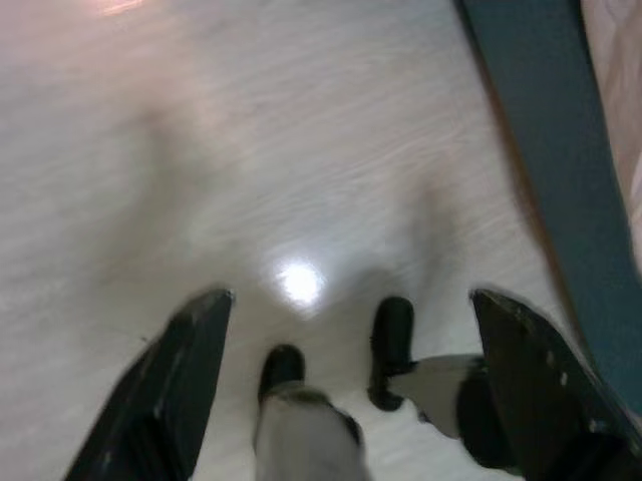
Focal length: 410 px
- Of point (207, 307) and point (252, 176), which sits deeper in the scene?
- Point (252, 176).
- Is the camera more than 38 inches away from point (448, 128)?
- No.
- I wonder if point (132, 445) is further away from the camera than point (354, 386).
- No.
